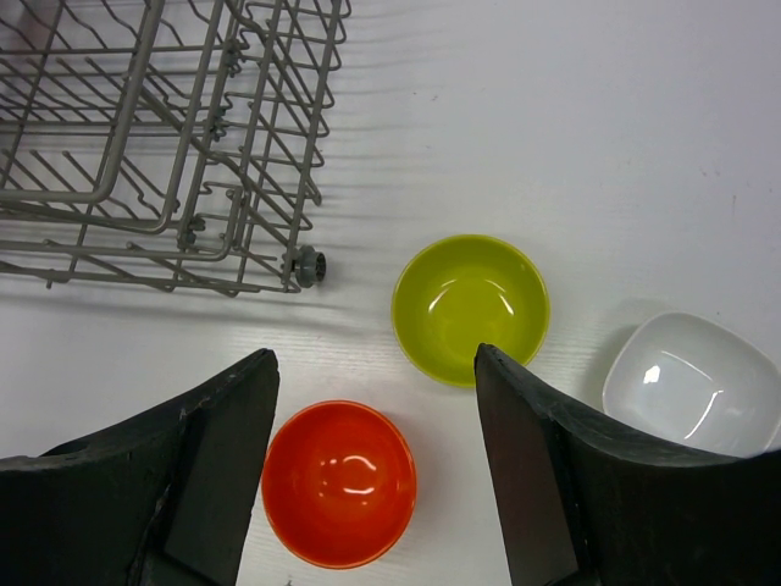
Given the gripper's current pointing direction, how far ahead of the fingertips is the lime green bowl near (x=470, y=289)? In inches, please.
Approximately 6.8 in
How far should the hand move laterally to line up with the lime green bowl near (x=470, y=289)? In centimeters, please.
6.9 cm right
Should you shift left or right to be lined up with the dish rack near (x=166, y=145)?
Left
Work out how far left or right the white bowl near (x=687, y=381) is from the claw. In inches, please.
8.7 in right
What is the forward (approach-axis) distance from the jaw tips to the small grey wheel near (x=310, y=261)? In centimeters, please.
Approximately 19.2 cm
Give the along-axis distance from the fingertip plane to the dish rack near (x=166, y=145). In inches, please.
Approximately 13.4 in
